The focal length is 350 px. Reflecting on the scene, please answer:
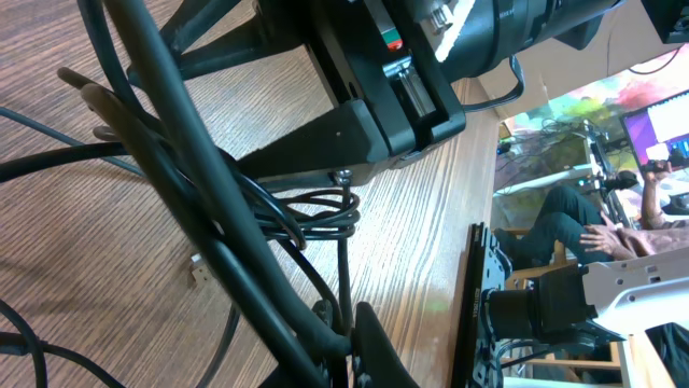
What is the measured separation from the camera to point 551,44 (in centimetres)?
68.7

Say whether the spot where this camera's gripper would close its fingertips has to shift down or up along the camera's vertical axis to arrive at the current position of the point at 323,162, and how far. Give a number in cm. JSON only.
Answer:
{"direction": "up", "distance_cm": 4.5}

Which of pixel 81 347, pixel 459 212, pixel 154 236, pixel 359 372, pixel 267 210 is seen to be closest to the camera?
pixel 359 372

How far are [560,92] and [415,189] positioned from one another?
51.0 centimetres

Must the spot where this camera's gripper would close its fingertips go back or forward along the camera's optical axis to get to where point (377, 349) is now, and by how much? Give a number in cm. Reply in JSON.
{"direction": "back", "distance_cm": 2.9}

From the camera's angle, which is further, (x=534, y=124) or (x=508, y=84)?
(x=534, y=124)

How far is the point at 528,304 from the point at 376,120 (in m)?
0.41

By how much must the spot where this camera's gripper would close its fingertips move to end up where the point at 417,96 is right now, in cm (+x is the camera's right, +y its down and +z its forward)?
(2.5, -6.6, 2.0)

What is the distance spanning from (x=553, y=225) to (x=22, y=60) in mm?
1808

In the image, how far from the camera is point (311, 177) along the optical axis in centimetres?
12.8

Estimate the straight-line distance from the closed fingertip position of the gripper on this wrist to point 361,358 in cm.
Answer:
3.2

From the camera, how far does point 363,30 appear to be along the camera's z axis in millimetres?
113

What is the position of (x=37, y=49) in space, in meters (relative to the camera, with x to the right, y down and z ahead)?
(-0.180, -0.085, 0.202)

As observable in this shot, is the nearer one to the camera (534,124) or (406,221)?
(406,221)

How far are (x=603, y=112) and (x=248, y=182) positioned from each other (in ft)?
8.32

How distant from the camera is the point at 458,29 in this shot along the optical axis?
122mm

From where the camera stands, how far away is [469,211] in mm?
578

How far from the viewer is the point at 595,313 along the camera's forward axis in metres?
0.36

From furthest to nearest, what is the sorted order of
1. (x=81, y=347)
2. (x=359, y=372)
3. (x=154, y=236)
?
(x=154, y=236)
(x=81, y=347)
(x=359, y=372)

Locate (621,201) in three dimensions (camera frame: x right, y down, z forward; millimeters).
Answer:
(1410, 30, 1761)

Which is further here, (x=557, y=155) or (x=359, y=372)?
(x=557, y=155)

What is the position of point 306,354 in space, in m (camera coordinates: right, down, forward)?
(-0.007, 0.029, 0.064)

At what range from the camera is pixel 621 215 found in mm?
1756

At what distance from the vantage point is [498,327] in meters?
0.45

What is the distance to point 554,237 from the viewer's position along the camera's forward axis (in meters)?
1.57

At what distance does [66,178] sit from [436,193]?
1.404 ft

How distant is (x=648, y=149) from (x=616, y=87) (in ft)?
1.28
